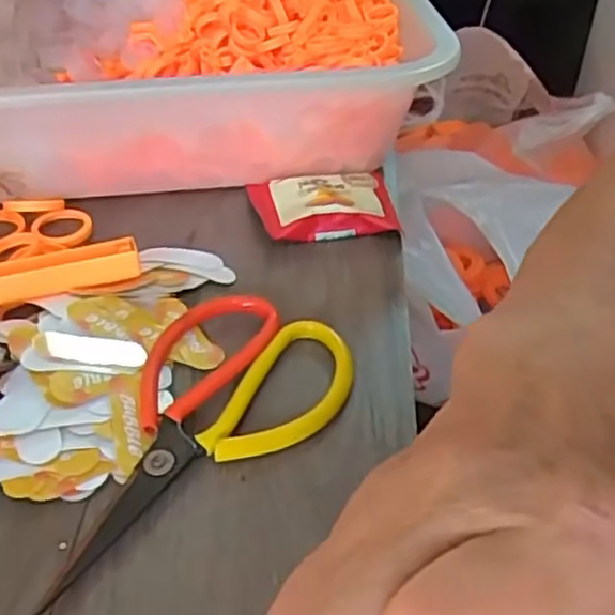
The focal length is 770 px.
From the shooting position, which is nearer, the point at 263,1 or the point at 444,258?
the point at 263,1

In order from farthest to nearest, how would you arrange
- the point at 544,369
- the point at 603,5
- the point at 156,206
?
the point at 603,5 → the point at 156,206 → the point at 544,369

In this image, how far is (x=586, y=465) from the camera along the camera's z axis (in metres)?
0.15

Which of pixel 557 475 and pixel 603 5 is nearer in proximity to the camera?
pixel 557 475

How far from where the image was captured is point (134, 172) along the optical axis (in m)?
0.46

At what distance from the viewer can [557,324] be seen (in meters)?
0.21

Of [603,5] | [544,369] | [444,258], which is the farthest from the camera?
[603,5]

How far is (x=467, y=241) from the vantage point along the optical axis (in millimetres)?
826

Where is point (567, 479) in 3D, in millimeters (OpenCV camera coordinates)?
(48, 32, 146)

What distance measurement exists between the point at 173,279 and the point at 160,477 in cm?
13.1

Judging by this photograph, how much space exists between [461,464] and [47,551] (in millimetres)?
198

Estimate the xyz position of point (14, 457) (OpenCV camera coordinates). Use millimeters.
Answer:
(-120, 61, 314)

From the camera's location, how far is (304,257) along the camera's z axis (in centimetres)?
43.9

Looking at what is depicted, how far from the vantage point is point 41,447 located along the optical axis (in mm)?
315

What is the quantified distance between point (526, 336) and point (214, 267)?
24.0 cm

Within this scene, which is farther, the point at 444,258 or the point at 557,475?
the point at 444,258

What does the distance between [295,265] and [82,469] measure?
0.567 ft

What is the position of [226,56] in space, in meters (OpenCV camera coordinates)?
(-0.056, -0.174, 0.518)

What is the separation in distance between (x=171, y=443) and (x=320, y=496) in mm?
65

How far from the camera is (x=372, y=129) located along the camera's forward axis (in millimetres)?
464

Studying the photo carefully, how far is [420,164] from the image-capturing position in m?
0.78

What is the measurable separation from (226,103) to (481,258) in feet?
1.61

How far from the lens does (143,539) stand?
297 mm
